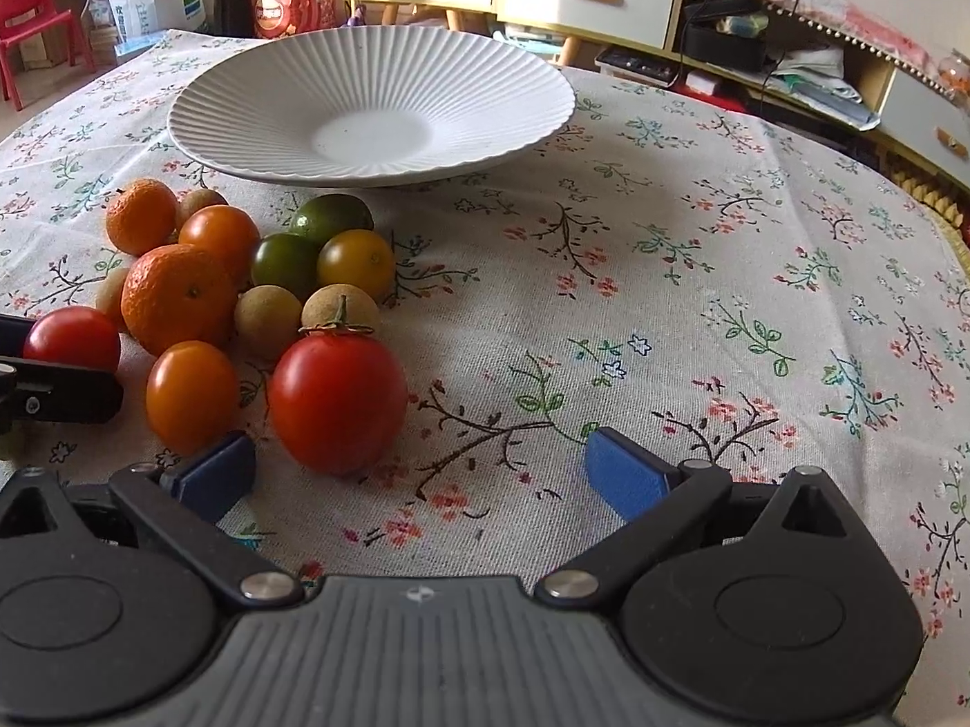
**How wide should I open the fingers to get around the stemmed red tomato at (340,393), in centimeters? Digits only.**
3.9

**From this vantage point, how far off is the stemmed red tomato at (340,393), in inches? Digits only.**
5.1

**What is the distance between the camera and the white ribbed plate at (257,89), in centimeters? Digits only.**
27.4

